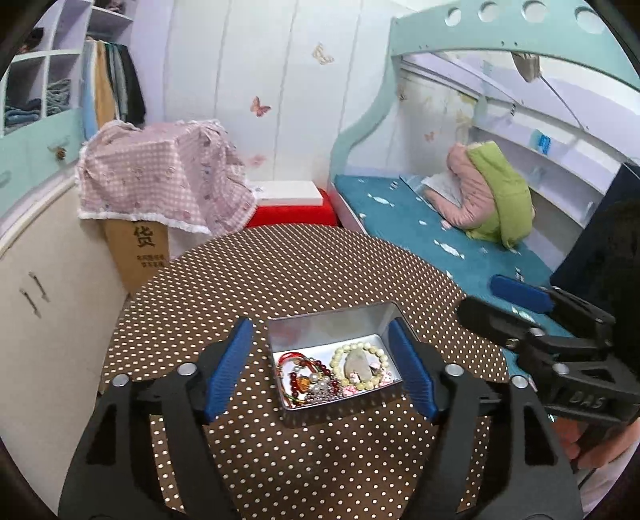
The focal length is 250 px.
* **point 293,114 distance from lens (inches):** 52.2
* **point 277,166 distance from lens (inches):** 59.8
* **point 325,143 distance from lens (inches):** 58.4
